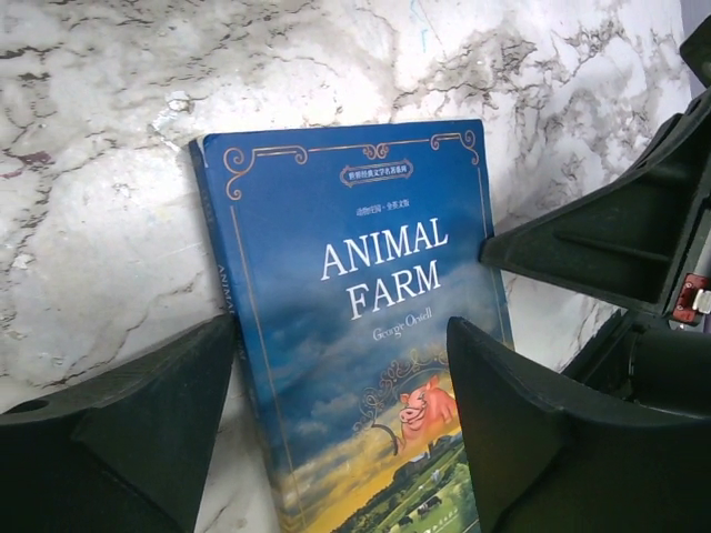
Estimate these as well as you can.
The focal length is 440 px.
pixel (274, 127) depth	0.163 m
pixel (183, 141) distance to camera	0.143 m
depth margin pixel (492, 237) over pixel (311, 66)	0.055 m
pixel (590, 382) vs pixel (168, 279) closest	pixel (168, 279)
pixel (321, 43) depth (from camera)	0.175 m
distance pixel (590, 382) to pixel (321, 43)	0.274 m
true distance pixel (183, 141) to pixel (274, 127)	0.035 m
